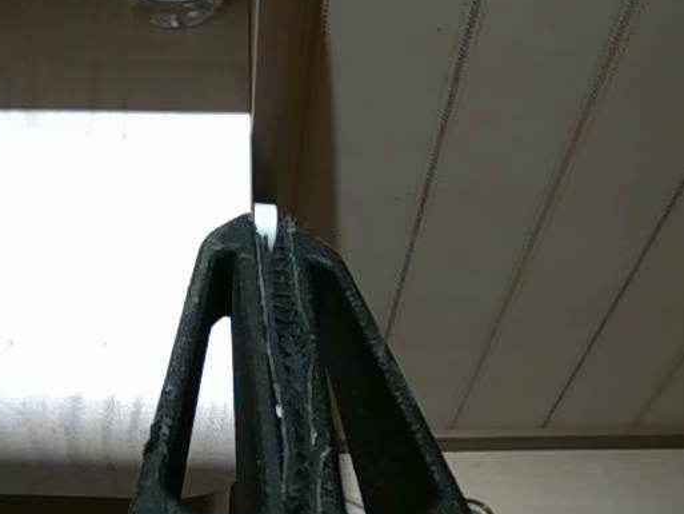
<question>Please report the distance between the lens and the point at column 446, row 108. I need it in inches.</question>
<answer>26.8in.</answer>
<question>Say the depth of the point at column 74, row 246. I need it in inches.</question>
<answer>16.6in.</answer>
<question>Can you see whether the point at column 32, row 449 or the point at column 124, row 246 is farther from the camera?</question>
<answer>The point at column 124, row 246.</answer>
<question>Estimate the true distance between the point at column 32, row 449 and the point at column 446, row 108. I need it in inches.</question>
<answer>17.0in.</answer>
<question>Let me know the depth of the point at column 67, row 467. I need it in inches.</question>
<answer>14.5in.</answer>
<question>distance from the point at column 319, row 78 to the point at column 124, row 246, in inches?</question>
<answer>10.6in.</answer>
